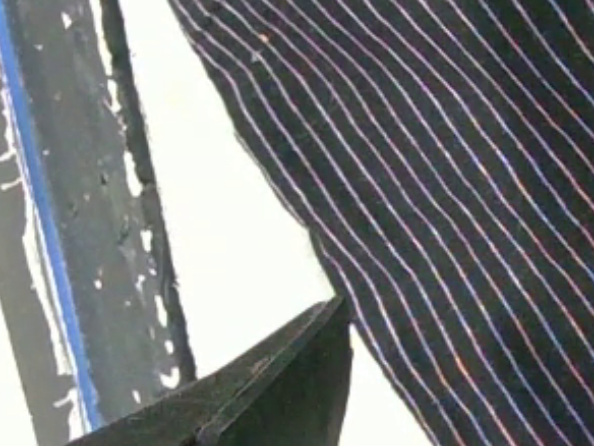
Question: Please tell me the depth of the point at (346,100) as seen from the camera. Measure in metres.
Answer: 0.187 m from the camera.

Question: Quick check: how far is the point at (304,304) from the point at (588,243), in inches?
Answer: Roughly 3.6 in in a straight line.

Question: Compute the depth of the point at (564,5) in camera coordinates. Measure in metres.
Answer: Its depth is about 0.138 m.

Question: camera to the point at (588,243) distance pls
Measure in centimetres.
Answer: I'd say 14.5 cm.

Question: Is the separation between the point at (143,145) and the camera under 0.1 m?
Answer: no

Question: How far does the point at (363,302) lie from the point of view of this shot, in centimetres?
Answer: Depth: 19.0 cm.

